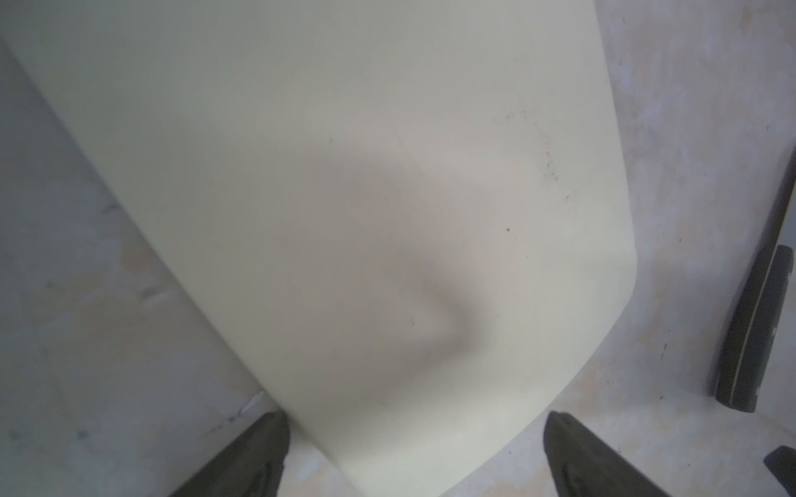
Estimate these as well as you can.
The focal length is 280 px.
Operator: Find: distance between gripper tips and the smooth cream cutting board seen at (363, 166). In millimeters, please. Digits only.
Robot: 79
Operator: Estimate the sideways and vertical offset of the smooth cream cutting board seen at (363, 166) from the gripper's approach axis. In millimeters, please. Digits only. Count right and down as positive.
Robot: [-13, -71]
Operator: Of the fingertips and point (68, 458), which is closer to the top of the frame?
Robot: the fingertips
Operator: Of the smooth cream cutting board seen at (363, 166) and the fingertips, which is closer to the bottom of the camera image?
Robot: the fingertips
